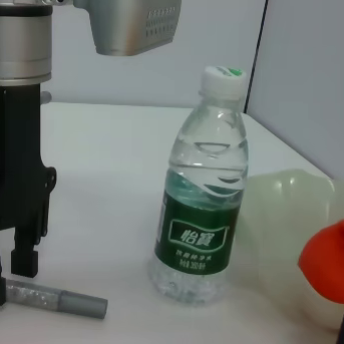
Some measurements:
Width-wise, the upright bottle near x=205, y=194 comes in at 5.8 centimeters.
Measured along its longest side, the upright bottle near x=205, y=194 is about 17.8 centimeters.
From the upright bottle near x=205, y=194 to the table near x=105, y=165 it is 27.2 centimeters.
